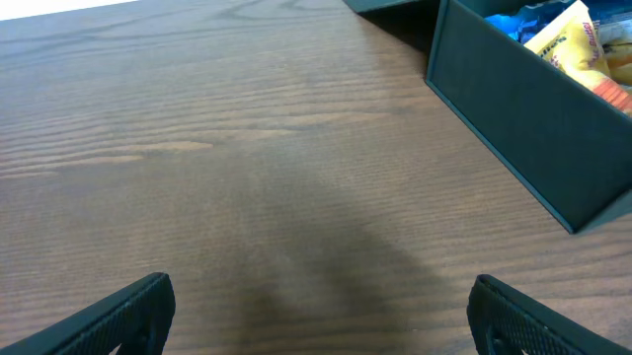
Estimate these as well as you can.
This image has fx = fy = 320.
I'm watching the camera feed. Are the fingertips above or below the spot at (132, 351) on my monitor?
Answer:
above
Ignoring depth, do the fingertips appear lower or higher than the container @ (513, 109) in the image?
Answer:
lower
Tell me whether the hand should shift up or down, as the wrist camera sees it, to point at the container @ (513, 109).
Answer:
up
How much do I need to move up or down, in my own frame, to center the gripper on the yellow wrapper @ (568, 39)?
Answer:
up by 2.4 in
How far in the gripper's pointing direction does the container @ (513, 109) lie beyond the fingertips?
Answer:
roughly 6.0 in
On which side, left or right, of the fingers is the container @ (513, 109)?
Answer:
right
